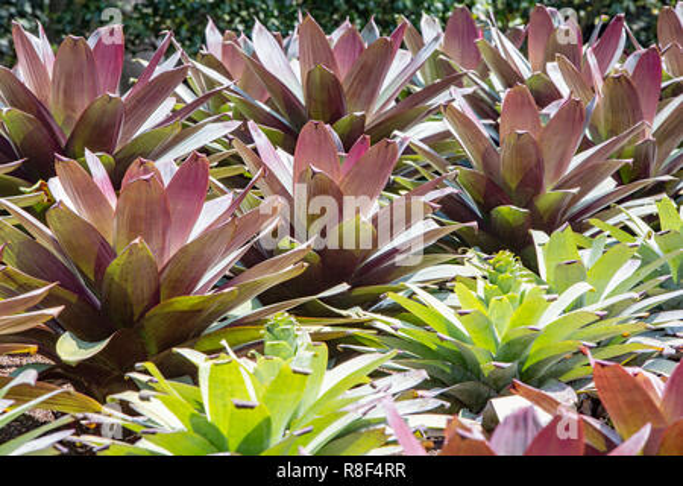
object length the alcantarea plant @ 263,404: 0.8 meters
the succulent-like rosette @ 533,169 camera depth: 4.1 meters
